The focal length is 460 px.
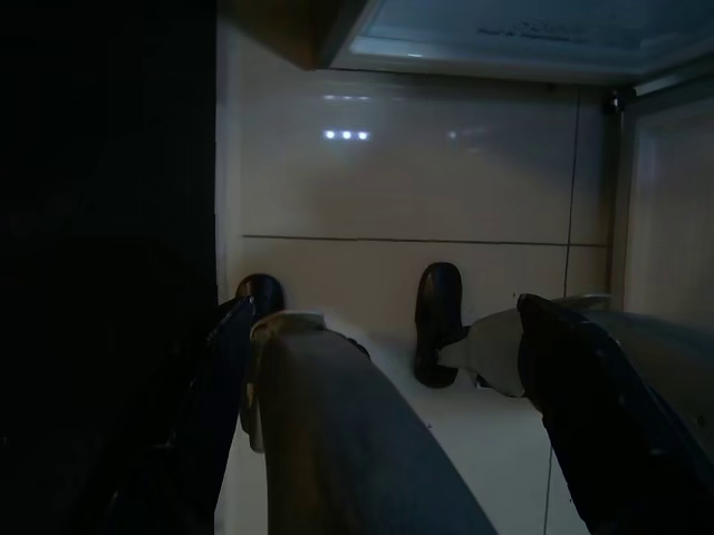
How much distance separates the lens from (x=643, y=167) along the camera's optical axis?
672 millimetres

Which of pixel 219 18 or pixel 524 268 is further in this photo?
pixel 524 268

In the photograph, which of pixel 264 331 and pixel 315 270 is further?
pixel 315 270

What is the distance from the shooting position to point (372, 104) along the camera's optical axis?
644 mm

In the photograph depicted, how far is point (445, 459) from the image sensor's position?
12.4 centimetres

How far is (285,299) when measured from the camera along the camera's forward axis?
0.65 metres

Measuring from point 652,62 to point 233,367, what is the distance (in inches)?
29.73

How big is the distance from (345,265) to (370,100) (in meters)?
0.24

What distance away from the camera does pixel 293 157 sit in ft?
2.07

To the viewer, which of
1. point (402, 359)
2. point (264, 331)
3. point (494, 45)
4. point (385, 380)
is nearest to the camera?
point (385, 380)

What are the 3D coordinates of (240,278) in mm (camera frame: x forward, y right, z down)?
(632, -167, 16)

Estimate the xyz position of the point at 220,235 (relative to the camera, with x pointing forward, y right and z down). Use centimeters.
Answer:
(62.1, -19.2, -4.2)

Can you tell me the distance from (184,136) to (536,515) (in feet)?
2.65

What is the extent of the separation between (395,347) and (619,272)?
0.37 meters

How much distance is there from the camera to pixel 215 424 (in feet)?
0.27

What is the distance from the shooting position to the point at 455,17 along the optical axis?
0.52 m

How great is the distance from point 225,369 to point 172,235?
0.57 metres

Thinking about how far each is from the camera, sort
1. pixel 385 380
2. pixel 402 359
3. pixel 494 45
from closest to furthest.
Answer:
1. pixel 385 380
2. pixel 494 45
3. pixel 402 359

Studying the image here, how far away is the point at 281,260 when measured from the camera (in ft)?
2.11

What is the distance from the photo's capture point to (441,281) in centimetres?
68.7

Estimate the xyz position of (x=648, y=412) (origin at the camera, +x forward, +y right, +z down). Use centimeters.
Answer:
(7.0, 4.4, 2.3)

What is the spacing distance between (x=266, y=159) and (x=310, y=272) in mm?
168

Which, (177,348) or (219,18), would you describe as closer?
(177,348)
